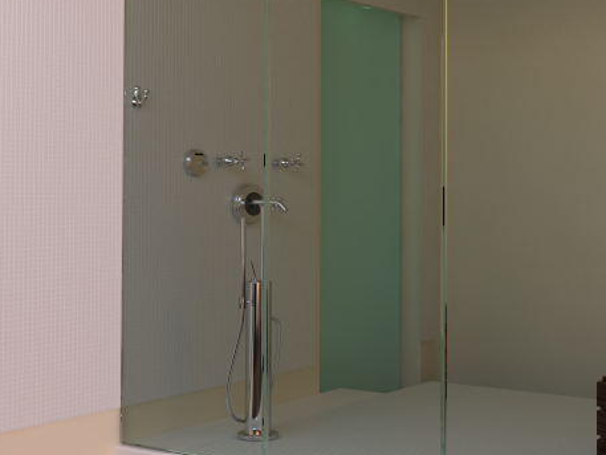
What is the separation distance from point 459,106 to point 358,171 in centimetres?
41

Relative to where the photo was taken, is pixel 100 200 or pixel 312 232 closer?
pixel 312 232

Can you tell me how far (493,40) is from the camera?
11.4 ft

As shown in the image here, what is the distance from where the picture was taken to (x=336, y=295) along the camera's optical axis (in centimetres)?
383

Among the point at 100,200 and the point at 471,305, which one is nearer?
the point at 471,305

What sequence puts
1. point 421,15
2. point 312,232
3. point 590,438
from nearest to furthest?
point 590,438 → point 421,15 → point 312,232

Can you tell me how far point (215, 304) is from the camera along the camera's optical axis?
413 cm

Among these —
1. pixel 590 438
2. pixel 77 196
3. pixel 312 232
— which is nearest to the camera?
pixel 590 438

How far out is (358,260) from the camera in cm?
378

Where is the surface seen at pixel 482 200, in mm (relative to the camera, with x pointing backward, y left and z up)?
(-3511, -537, 80)

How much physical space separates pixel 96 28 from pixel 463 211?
1.57 m

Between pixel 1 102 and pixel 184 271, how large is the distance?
864 mm

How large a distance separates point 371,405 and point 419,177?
748 mm

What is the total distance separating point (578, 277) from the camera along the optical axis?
334 centimetres

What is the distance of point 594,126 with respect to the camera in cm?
330

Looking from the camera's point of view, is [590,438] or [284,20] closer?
[590,438]

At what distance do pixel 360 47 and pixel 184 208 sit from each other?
0.91 meters

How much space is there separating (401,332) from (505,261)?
43cm

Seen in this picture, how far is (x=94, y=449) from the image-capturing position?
433 centimetres

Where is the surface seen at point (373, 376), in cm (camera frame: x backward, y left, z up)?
(-376, -22, -47)

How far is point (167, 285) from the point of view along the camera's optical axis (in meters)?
4.26

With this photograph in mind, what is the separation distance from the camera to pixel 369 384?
377 cm

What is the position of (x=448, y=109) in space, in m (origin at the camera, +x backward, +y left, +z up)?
(-3.57, -0.45, 0.36)
